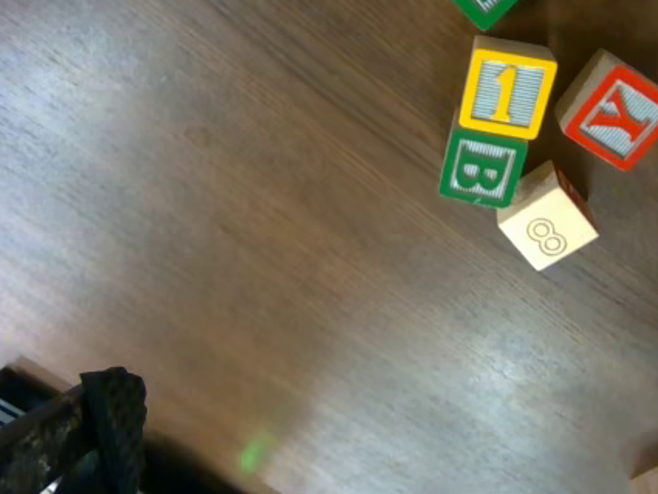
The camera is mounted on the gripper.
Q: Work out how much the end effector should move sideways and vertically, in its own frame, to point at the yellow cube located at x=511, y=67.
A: The gripper should go 4.4 centimetres right and 4.1 centimetres up.
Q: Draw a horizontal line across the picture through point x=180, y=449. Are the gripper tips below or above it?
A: The gripper tips appear above point x=180, y=449 in the picture.
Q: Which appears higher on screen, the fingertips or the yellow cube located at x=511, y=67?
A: In the photo, the yellow cube located at x=511, y=67 appears higher than the fingertips.
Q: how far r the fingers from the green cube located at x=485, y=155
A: Close to 12.2 centimetres.
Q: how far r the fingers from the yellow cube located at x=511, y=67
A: Close to 12.8 centimetres.
